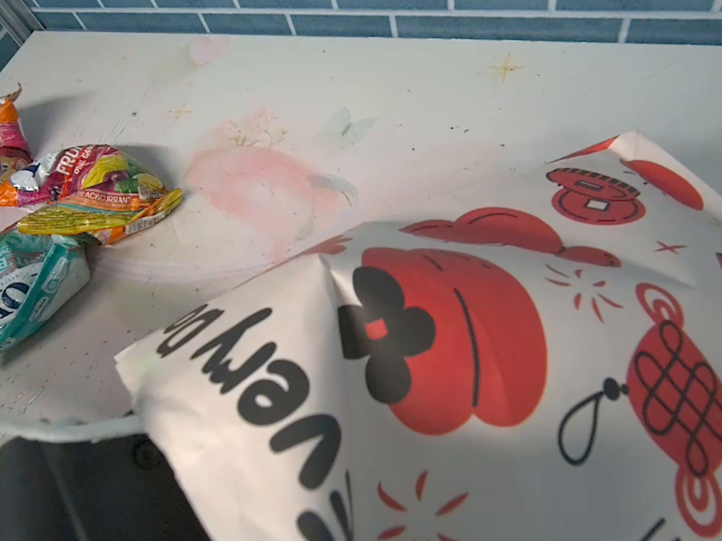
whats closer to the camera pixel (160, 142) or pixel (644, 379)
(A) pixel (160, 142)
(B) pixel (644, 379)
(B) pixel (644, 379)
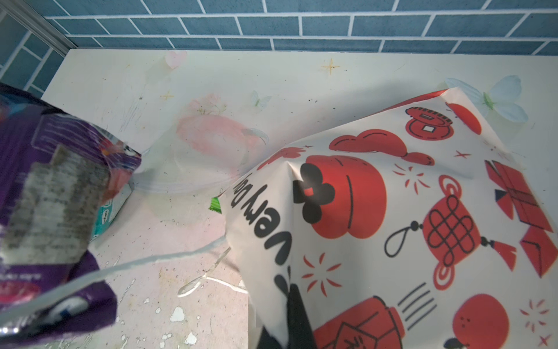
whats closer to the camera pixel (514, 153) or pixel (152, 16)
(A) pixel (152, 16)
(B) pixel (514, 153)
(B) pixel (514, 153)
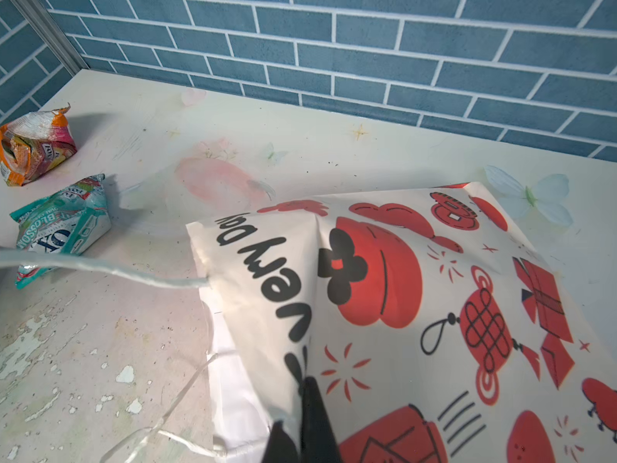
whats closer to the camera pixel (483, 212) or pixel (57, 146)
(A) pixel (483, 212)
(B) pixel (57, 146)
(A) pixel (483, 212)
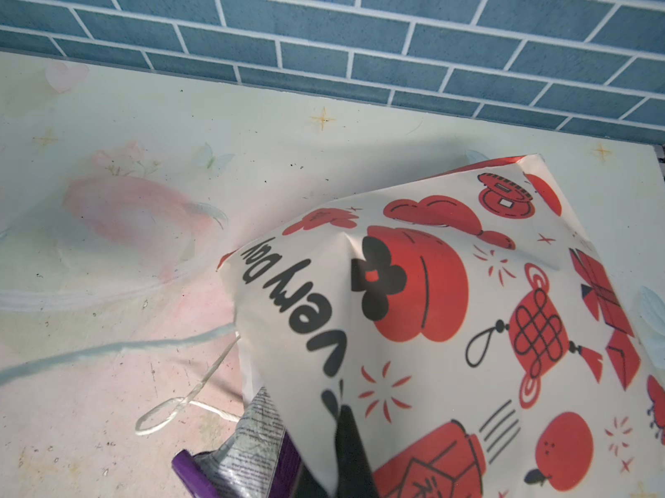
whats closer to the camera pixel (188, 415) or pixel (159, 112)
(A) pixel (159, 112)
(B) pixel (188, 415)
(B) pixel (188, 415)
